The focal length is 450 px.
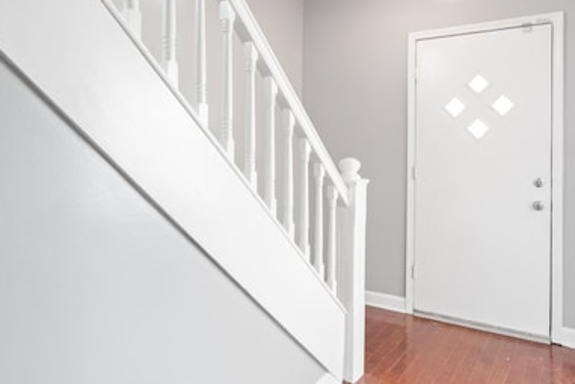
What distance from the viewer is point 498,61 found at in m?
2.92

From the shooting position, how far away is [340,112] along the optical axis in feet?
11.8

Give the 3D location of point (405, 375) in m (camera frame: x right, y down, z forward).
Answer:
(0.63, 0.97, 2.47)

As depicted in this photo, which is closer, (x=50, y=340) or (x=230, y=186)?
(x=50, y=340)

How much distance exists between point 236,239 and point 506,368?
190cm

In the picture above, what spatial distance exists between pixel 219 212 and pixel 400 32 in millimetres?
2436

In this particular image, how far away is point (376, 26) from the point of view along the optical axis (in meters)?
3.37

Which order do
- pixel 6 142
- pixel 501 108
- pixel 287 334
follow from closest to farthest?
pixel 6 142 → pixel 287 334 → pixel 501 108

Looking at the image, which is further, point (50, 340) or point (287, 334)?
point (287, 334)

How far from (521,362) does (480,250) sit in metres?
0.74

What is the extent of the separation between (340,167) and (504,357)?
5.10 feet

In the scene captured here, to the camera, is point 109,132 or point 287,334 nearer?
point 109,132

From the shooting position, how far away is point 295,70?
12.1 feet

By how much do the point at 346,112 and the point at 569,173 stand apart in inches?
63.2

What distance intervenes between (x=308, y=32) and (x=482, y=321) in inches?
102

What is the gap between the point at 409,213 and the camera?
3359mm

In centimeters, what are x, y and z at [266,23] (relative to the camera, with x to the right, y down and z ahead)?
(-16, -129, 333)

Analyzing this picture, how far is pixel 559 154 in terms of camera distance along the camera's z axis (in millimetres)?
2783

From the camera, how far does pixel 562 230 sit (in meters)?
2.81

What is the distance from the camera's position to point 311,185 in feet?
12.2

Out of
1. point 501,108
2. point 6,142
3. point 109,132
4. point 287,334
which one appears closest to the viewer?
point 6,142

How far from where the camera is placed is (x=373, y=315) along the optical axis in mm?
3399

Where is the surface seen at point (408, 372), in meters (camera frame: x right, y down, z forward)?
(0.66, 0.97, 2.51)
